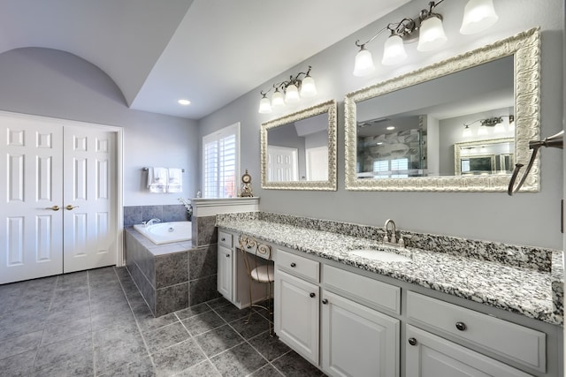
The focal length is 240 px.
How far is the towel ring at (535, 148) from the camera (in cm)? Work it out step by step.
Opposite edges: (508, 185), (564, 131)
True span ≈ 23.8 cm
Span in pixels = √((564 − 508)² + (185 − 131)²) = 78 px
Depth = focal length × true span / span in pixels = 240 × 23.8 / 78 = 73.2 cm
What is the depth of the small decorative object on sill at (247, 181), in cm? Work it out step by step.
Opposite edges: (245, 169), (246, 197)
True span ≈ 34.3 cm
Span in pixels = √((246 − 245)² + (197 − 169)²) = 28 px
Depth = focal length × true span / span in pixels = 240 × 34.3 / 28 = 294.0 cm
